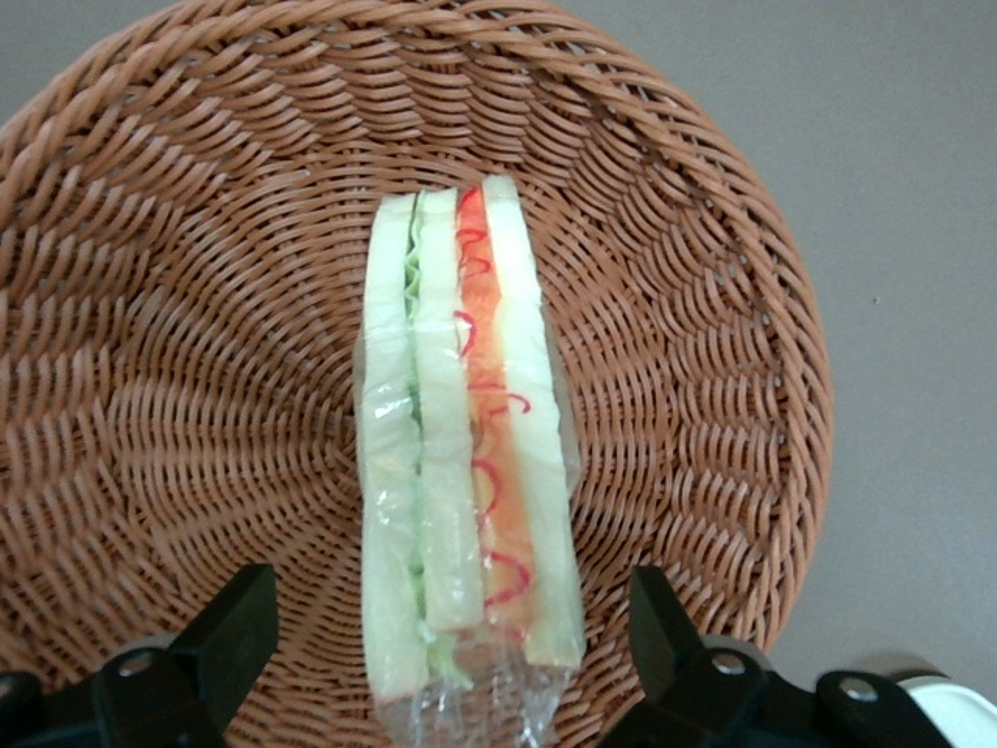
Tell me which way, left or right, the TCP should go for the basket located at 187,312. Left, judging by the image.
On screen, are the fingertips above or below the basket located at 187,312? The fingertips appear below the basket located at 187,312 in the picture.
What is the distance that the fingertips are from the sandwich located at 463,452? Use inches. roughly 1.7 in
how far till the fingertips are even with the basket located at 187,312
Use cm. Still 7.2 cm.
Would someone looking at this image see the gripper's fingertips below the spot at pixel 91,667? No.
